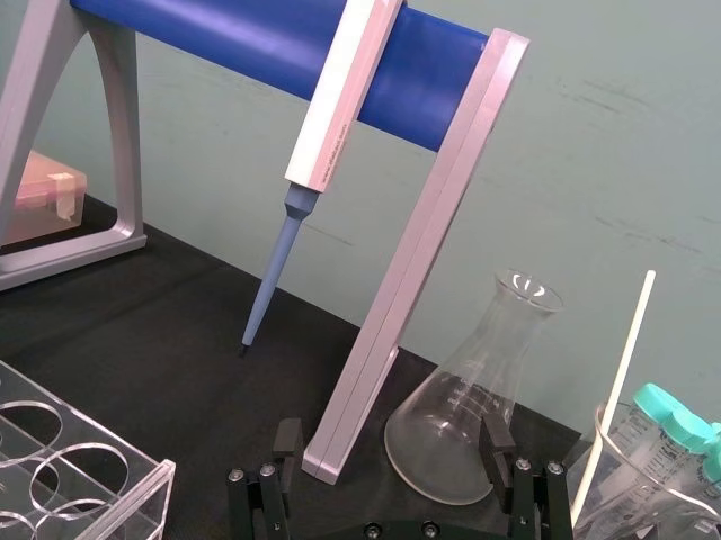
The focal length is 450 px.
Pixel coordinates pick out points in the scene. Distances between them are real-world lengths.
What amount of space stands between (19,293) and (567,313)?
2.095 ft

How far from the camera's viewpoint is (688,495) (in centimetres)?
24.1

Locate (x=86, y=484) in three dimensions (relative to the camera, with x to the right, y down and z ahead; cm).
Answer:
(-12.5, 9.3, 19.7)

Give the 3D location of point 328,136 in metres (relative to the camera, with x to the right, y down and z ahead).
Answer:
(-0.019, -0.072, 0.228)

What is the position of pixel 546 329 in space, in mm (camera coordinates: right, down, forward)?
(271, 78, 659)

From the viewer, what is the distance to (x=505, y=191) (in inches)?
24.22

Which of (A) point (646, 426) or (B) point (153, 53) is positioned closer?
(A) point (646, 426)

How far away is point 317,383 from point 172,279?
0.177 metres

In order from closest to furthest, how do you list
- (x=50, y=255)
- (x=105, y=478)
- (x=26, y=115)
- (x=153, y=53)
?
1. (x=105, y=478)
2. (x=26, y=115)
3. (x=50, y=255)
4. (x=153, y=53)

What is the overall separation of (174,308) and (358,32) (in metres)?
0.273

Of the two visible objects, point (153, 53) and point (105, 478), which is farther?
point (153, 53)

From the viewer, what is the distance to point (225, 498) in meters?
0.248

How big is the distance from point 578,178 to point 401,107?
0.425 metres

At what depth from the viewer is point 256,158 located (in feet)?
2.359

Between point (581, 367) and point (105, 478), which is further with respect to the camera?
point (581, 367)

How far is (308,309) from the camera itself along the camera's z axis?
450 millimetres

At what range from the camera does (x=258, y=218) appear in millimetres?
756

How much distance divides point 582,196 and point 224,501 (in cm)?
55.3

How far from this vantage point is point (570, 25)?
52.9 centimetres

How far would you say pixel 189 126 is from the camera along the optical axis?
0.741 metres

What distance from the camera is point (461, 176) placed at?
23.8 cm

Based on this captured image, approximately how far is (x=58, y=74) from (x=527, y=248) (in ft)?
1.836

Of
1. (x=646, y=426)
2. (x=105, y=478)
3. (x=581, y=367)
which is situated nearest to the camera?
(x=105, y=478)
